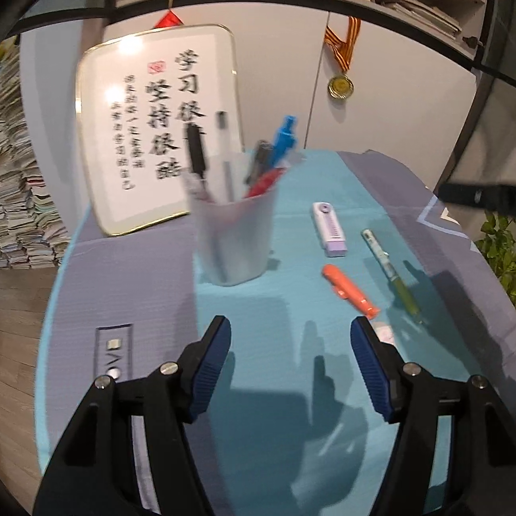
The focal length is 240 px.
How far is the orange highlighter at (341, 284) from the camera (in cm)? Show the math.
Actual size: about 6.9 cm
Opposite edges: (323, 266), (374, 317)
Size in the image = sqrt((374 - 323)^2 + (317 - 266)^2) = 72 px
Depth = focal length * actual size / size in the image = 240 * 6.9 / 72 = 23.0 cm
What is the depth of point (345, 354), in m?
0.19
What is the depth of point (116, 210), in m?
0.22
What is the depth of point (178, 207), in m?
0.26
